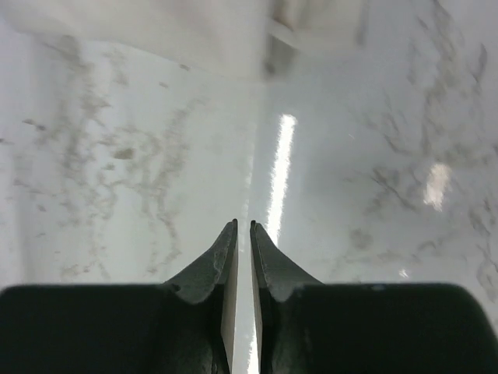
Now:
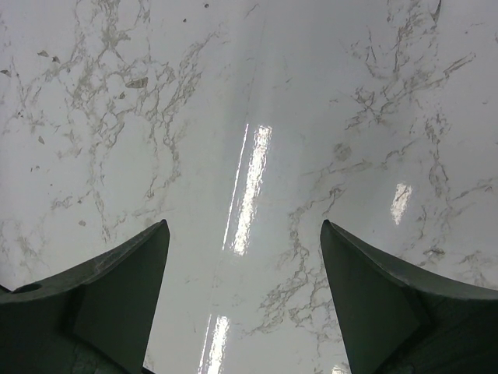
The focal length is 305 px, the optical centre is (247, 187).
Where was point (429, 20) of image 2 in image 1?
[467, 78]
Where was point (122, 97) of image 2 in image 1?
[110, 167]
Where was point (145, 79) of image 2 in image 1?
[131, 149]
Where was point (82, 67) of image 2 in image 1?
[68, 136]
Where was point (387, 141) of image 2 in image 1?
[418, 229]
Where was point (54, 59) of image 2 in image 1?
[40, 127]
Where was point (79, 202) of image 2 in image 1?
[86, 271]
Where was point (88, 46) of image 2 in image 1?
[69, 113]
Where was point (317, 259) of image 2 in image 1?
hidden
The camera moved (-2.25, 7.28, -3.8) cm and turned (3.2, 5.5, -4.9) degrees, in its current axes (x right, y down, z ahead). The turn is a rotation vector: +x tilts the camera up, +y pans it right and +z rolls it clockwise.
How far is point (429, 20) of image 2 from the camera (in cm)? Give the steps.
In image 1: (467, 78)
Lens distortion: small
Without the rotation = (467, 78) rotated by (-3.2, -5.5, 4.9) degrees = (429, 119)
Shift in y = 119 - 20 = 99 px
Pixels from centre = 119 - 187 = -68 px
Depth = (focal length * move down - pixels from centre * move ahead) / shift = (305 * 7.28 - (-68) * (-3.8)) / 99 = (2220.4 - 258.4) / 99 = 1962 / 99 = 19.8 cm
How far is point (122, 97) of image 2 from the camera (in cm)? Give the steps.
In image 1: (110, 167)
Lens distortion: small
Without the rotation = (110, 167) rotated by (-3.2, -5.5, 4.9) degrees = (75, 170)
Shift in y = 170 - 97 = 73 px
Pixels from centre = 170 - 187 = -17 px
Depth = (focal length * move down - pixels from centre * move ahead) / shift = (305 * 7.28 - (-17) * (-3.8)) / 73 = (2220.4 - 64.6) / 73 = 2155.8 / 73 = 29.5 cm
